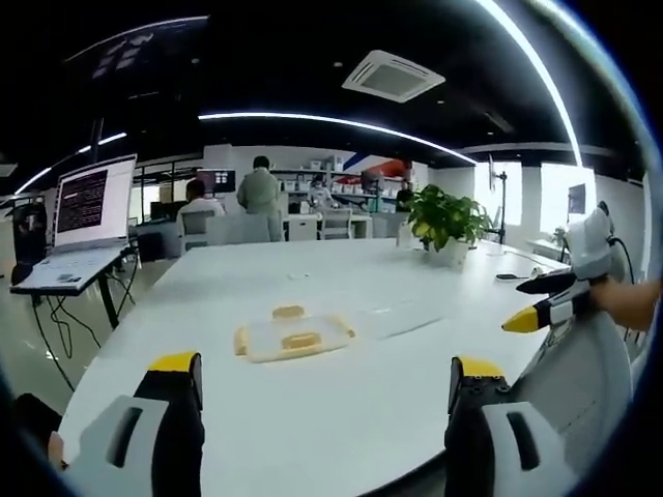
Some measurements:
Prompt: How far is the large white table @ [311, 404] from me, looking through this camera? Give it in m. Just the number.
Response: 0.222

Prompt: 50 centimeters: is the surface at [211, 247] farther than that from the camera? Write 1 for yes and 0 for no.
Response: 1

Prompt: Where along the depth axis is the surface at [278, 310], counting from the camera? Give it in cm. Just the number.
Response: 39.9

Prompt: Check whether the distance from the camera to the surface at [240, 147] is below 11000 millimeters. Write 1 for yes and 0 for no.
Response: 1

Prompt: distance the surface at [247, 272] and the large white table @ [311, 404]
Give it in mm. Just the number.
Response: 552

